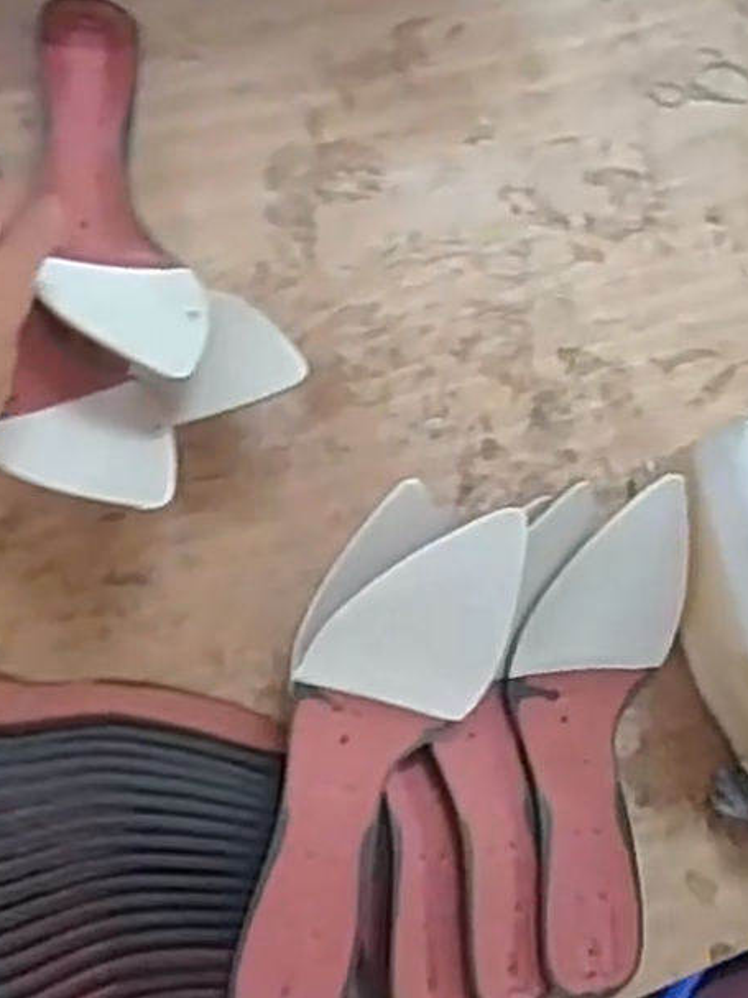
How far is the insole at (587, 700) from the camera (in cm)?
58.9
